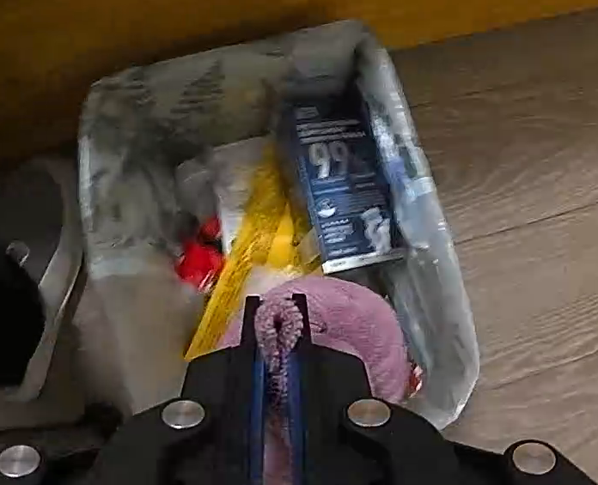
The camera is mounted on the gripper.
true distance the point at <270, 13> to the point at <540, 209> (inches) = 13
the point at <553, 93> distance to camera (inches) = 20
more distant: the point at <180, 99> or the point at <220, 130> = point at <220, 130>
the point at <492, 27> camera range (inches) = 19
the point at <540, 209> depth (from camera) (inches) = 19
the point at <236, 253> distance to camera (inches) = 18
